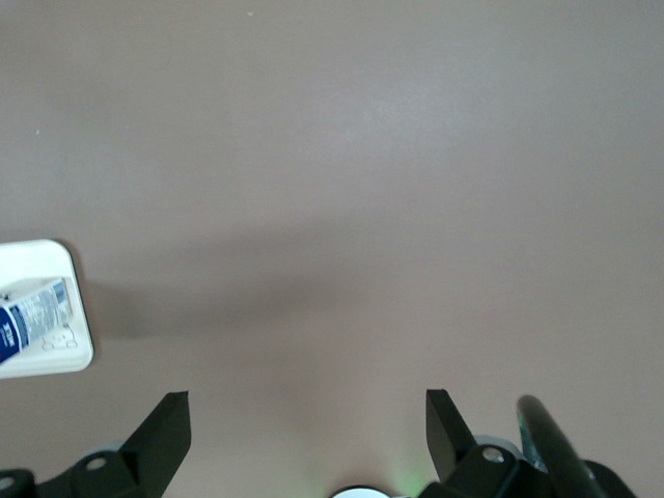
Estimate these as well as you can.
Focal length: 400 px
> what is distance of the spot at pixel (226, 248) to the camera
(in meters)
0.62 m
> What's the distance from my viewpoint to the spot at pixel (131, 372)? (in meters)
0.67 m
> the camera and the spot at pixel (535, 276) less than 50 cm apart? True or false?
False
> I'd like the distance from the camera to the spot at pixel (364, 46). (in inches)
22 in
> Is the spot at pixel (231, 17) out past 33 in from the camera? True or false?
False
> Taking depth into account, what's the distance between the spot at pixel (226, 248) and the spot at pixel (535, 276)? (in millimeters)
479 mm
